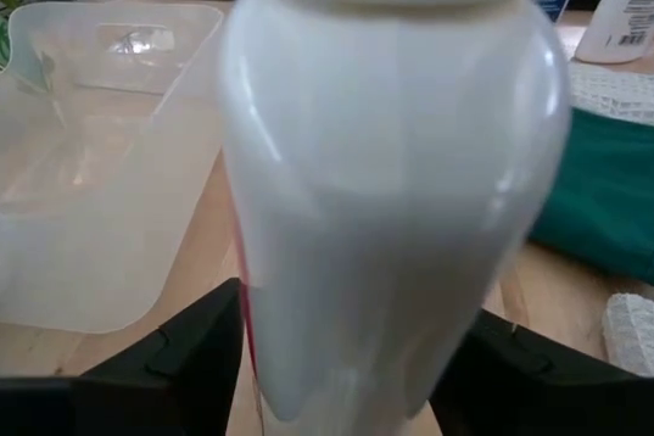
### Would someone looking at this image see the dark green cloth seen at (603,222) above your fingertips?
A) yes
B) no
A

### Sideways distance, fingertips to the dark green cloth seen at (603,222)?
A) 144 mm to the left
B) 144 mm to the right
B

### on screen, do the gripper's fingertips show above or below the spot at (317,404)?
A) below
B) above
B

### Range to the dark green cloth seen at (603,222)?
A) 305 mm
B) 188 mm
B

